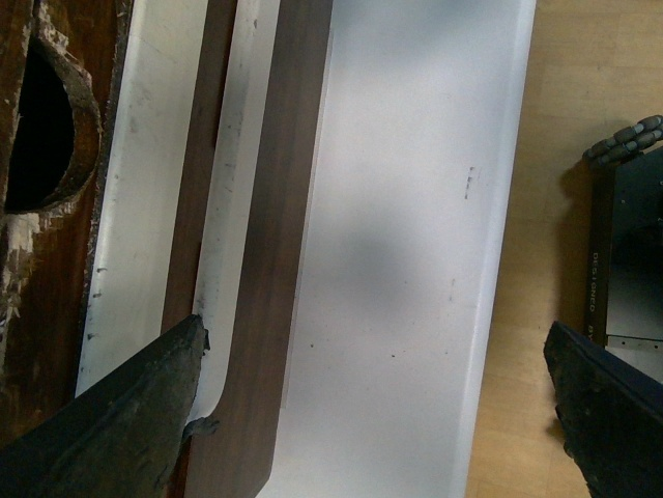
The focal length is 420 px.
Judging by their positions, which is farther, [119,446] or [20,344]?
[20,344]

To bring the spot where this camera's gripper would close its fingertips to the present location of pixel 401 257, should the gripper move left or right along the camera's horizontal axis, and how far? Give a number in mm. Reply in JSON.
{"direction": "right", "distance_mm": 35}

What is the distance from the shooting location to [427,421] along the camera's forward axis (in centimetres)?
26.4

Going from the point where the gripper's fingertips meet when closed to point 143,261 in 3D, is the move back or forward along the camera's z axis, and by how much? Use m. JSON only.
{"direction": "forward", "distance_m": 0.022}

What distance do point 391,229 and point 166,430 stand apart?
21.0 cm

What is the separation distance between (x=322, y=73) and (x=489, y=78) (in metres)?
0.11

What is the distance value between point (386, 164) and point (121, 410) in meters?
0.23

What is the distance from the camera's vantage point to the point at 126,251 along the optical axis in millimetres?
117

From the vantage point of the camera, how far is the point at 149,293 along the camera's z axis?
0.416 feet

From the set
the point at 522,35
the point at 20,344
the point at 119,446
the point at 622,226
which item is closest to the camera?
the point at 119,446

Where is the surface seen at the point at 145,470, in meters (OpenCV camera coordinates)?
(-0.035, 0.040, 0.076)

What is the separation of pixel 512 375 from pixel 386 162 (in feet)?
2.67

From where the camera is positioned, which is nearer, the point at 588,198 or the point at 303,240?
the point at 303,240

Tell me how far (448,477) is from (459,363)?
0.240 ft

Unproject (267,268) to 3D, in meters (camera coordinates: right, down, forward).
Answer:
(-0.035, 0.007, 0.229)

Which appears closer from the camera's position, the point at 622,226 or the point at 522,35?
the point at 522,35

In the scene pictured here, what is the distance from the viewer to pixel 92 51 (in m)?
0.10

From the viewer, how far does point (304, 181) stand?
0.27 m

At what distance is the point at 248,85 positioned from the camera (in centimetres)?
11.2

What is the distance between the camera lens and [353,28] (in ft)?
0.93

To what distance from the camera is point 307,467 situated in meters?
0.28

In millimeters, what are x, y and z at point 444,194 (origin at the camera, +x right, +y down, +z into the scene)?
(72, -39, 263)

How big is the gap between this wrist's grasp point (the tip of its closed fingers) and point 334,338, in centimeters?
18.4

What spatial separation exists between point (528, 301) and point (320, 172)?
0.79m

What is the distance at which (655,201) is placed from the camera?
0.78 metres

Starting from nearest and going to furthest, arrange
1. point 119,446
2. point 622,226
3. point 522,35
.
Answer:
point 119,446 → point 522,35 → point 622,226

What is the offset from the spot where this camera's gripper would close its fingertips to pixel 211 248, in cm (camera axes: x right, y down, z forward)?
(-4.2, -2.0, 0.9)
